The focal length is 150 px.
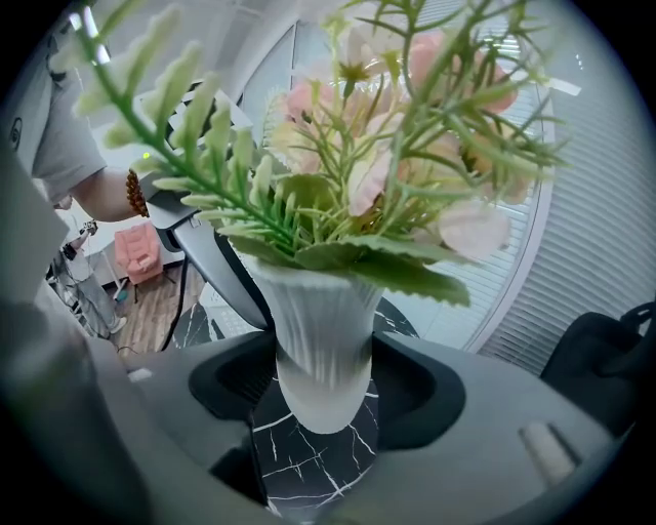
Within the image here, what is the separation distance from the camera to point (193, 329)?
0.415 metres

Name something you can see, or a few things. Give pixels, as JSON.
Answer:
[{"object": "white ribbed vase", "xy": [320, 337]}]

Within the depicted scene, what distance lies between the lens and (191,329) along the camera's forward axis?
414mm
